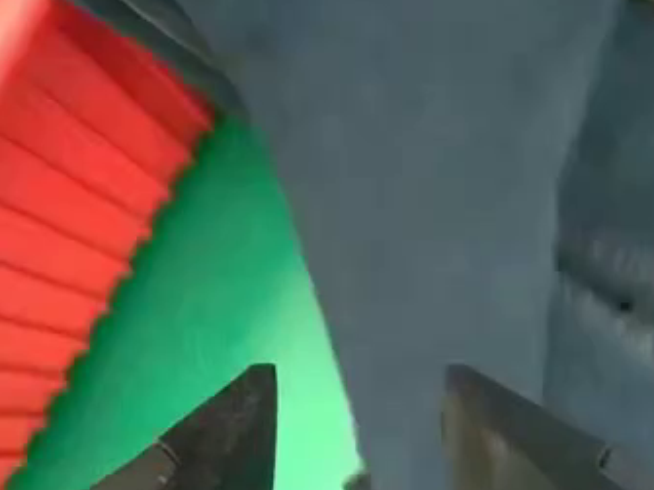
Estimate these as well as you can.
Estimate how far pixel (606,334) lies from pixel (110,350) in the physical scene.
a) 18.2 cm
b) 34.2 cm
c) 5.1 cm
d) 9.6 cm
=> b
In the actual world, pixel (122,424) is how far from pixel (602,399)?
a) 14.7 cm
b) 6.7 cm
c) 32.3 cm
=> c
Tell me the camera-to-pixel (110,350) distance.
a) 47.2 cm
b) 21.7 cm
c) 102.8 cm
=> a
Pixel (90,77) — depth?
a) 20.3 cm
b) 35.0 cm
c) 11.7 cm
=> b
